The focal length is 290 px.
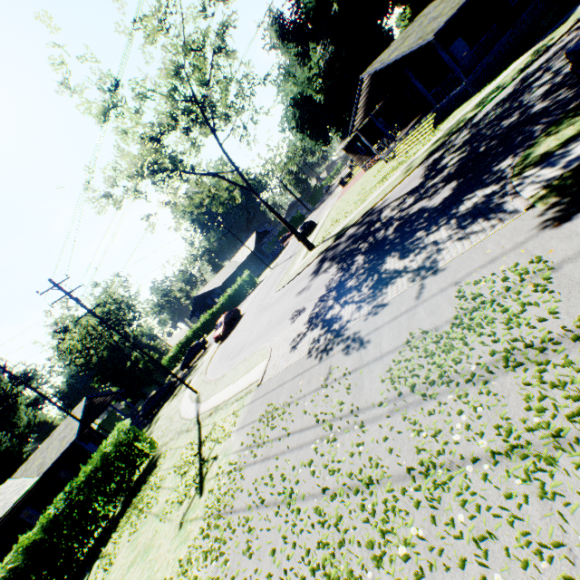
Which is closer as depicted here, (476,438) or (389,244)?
(476,438)

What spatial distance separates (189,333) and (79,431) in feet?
99.9

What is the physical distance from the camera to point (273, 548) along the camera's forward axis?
495 cm

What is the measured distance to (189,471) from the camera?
10.9 meters

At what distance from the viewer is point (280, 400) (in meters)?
9.09

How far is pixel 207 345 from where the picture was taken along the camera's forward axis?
40.1 meters

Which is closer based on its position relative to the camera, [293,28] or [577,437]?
[577,437]

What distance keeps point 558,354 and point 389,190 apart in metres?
16.3

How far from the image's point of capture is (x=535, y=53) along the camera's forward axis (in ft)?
46.5

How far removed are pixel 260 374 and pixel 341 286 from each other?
16.5 ft

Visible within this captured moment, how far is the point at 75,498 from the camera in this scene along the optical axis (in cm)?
1497

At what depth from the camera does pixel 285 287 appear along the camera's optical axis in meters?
23.6

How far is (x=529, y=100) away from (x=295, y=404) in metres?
13.5

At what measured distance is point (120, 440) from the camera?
16.4 metres

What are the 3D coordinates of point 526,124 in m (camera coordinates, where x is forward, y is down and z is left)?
(9.27, -5.29, -7.55)

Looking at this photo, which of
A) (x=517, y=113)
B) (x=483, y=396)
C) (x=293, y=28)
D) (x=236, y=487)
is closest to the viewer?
(x=483, y=396)

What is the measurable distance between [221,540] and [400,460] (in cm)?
472

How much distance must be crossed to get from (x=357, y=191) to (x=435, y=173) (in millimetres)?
18858

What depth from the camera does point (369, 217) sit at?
17.8m

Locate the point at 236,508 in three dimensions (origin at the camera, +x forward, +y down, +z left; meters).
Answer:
(6.77, 5.11, 1.26)

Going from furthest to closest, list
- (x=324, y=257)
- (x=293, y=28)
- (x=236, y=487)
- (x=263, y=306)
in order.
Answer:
(x=293, y=28) > (x=263, y=306) > (x=324, y=257) > (x=236, y=487)

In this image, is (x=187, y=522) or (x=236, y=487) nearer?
(x=236, y=487)

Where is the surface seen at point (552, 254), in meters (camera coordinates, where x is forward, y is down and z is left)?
(4.81, -0.59, -4.35)
